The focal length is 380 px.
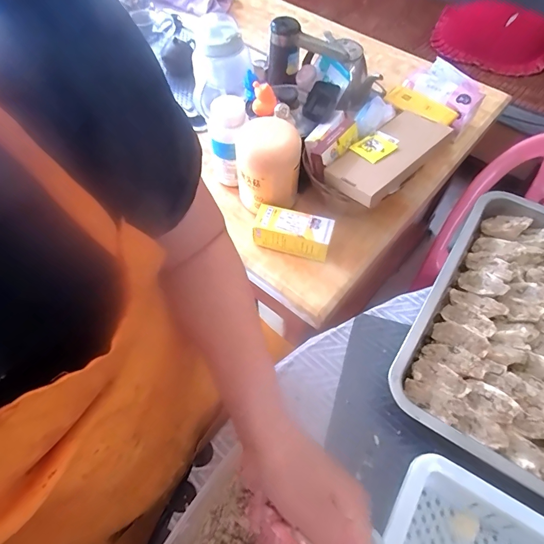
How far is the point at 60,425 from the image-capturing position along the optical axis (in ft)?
0.768

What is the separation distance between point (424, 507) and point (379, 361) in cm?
14.7

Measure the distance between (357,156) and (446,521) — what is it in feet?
1.735

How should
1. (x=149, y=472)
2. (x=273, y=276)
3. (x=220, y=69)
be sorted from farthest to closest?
(x=220, y=69) → (x=273, y=276) → (x=149, y=472)

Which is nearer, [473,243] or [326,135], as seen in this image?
[473,243]

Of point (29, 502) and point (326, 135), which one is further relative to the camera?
point (326, 135)

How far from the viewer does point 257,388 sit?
28.8 cm

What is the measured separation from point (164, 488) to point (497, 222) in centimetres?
51.7

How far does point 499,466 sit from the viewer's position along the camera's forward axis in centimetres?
34.5

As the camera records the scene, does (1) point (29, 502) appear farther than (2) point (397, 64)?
No

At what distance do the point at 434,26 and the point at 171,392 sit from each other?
5.678 feet

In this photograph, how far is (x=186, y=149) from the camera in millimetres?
295

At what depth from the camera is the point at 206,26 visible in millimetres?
757

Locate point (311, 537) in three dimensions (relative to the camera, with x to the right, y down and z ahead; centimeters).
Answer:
(2.4, 16.4, 23.6)

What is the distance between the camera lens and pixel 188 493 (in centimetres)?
38.0

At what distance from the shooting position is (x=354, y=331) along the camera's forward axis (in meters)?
0.470

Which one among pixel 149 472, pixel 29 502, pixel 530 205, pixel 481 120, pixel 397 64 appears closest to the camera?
pixel 29 502

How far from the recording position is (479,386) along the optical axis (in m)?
0.395

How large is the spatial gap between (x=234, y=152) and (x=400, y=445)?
1.718ft

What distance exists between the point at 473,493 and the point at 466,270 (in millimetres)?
265

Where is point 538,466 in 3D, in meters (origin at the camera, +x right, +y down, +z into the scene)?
(0.247, 0.180, 0.354)

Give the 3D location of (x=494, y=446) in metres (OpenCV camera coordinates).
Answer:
(0.212, 0.166, 0.363)

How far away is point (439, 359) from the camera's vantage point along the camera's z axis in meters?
0.421
